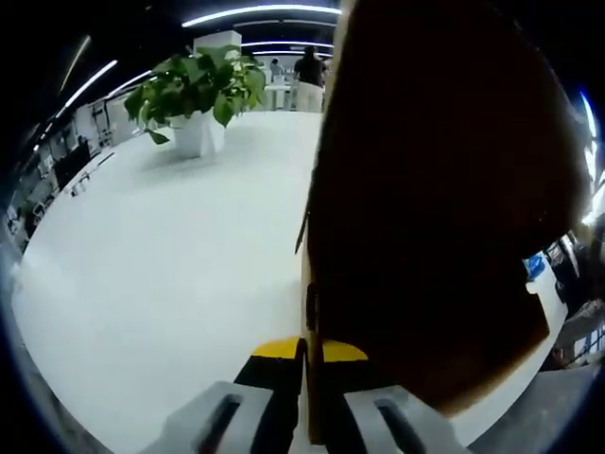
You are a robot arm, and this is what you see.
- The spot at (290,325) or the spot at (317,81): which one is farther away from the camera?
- the spot at (317,81)
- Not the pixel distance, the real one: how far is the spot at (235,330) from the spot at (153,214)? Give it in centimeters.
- 26.3cm
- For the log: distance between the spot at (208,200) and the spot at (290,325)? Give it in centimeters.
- 24.3cm
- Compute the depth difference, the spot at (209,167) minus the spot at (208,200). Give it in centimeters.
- 7.7cm
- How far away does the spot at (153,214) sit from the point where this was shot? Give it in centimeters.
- 26.4cm
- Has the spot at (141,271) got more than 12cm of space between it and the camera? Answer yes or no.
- yes
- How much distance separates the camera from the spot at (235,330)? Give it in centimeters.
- 17.1cm
